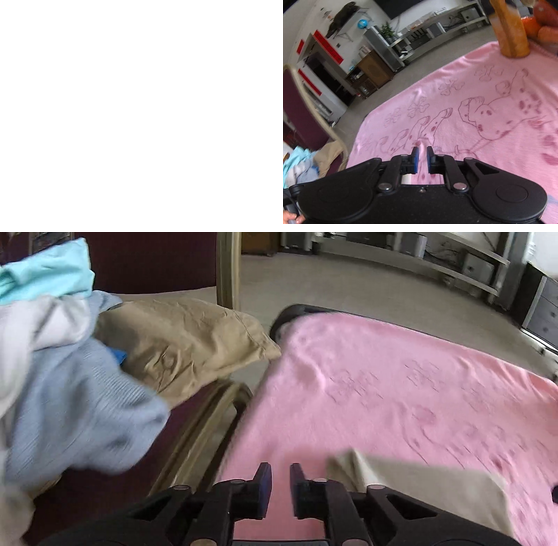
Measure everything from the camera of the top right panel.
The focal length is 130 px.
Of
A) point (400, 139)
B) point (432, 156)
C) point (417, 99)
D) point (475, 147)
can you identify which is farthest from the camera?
point (417, 99)

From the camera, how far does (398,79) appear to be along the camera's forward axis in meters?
1.933

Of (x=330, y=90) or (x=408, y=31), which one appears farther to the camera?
(x=330, y=90)

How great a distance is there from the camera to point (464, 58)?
1.158ft

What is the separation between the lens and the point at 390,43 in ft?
6.147

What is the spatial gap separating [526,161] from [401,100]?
1.276 ft

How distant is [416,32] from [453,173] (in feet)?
7.374

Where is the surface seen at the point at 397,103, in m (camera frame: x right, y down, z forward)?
(-0.089, -0.053, 0.427)

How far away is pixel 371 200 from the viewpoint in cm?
4.4

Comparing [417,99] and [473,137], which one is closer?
[473,137]

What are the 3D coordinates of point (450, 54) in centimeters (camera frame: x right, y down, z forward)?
(33.6, -81.9, 144.8)

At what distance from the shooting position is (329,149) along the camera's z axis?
383mm

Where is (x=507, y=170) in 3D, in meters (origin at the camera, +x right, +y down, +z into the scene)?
(0.111, 0.068, 0.134)

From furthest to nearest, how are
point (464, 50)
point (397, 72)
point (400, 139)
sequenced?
point (397, 72) → point (464, 50) → point (400, 139)

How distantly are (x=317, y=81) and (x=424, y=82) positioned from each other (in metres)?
3.835

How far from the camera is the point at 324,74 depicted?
2.818 metres

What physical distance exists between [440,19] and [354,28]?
1549 mm

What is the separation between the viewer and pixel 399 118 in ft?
1.186

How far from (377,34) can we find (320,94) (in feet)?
8.328

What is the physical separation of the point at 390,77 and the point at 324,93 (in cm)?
227.1

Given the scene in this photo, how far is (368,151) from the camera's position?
1.151 feet

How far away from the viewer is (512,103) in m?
0.186

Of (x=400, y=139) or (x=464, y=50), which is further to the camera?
(x=464, y=50)
